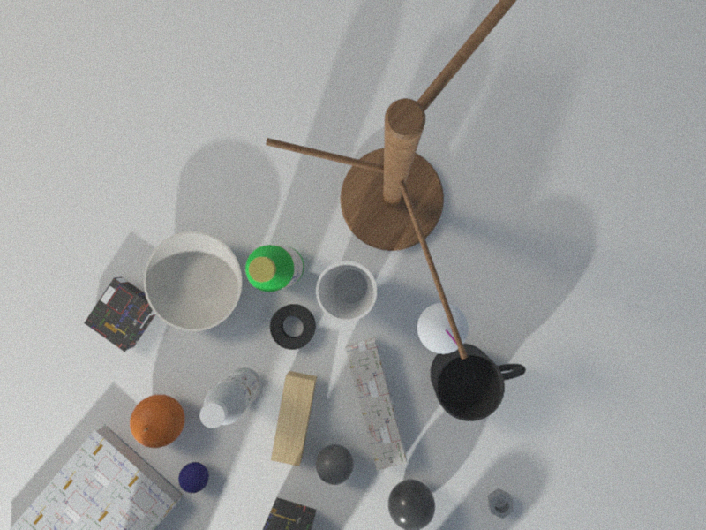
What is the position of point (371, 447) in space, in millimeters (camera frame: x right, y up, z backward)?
(25, -255, -779)

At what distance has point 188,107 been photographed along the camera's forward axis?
2.684ft

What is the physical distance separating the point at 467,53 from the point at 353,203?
18.73 inches

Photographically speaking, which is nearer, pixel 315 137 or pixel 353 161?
pixel 353 161

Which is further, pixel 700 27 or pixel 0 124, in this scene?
pixel 0 124

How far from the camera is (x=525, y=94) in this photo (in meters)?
0.792

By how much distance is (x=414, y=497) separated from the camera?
0.753m

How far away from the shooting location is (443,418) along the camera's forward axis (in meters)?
0.808

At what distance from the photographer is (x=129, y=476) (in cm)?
80.4

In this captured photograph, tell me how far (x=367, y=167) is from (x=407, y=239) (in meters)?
0.286

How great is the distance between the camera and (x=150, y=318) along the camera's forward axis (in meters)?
0.814

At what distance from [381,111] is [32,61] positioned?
526 mm

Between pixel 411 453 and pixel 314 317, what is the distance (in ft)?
0.798

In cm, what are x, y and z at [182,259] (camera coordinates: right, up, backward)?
(-25.0, 0.8, -81.4)

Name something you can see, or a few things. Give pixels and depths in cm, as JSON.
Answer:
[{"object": "bottle", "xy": [274, 268], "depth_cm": 67.2}, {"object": "bowl", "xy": [192, 281], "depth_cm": 81.9}, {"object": "mug", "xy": [470, 382], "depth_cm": 80.1}, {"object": "box", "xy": [376, 404], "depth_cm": 77.7}]

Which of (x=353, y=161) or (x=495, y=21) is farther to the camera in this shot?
(x=353, y=161)

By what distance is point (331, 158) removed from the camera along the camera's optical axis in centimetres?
50.8

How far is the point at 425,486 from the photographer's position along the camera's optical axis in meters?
0.778
